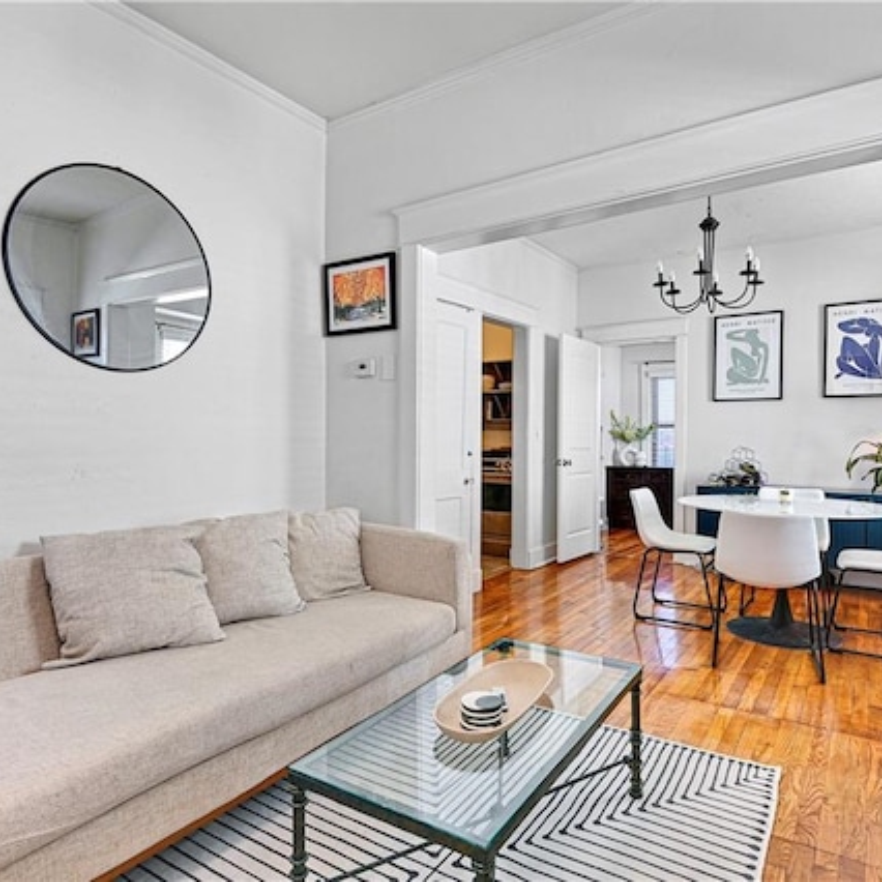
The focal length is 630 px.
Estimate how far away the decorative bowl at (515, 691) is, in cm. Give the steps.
Opposite edges: (448, 737), (539, 662)
True span ≈ 33.7 cm
Span in the image = √((539 - 448)² + (737 - 662)²) = 118 px
Depth = focal length · true span / span in the image = 630 · 33.7 / 118 = 179.9 cm
